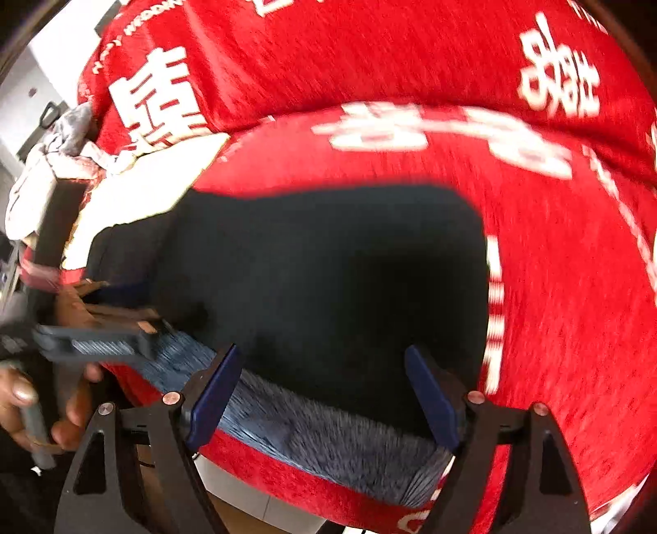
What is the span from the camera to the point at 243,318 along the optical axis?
161 millimetres

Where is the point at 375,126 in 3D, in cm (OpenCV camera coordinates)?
(6.7, -20.4, 29.1)

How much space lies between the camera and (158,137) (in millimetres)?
493

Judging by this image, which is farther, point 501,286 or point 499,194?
point 499,194

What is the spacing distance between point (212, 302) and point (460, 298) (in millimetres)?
168

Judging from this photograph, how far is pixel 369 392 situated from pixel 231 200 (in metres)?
0.204

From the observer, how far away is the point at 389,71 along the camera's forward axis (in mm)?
274

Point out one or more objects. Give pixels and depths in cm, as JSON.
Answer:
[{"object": "pants", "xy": [329, 267], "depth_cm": 16.2}]

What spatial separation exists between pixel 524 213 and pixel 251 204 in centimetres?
23.9

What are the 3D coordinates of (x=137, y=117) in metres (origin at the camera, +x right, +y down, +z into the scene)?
(-0.505, -0.436, 0.433)

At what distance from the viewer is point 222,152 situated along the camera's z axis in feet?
1.327

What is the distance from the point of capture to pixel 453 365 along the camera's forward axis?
118mm

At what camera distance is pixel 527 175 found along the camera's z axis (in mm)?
184

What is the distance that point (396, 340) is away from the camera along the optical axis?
13.1 centimetres

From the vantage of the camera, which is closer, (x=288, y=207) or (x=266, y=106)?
(x=288, y=207)

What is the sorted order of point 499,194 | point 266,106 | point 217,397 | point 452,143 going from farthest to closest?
1. point 266,106
2. point 452,143
3. point 499,194
4. point 217,397

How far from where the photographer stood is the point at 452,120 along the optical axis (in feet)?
0.884

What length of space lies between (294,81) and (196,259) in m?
0.348
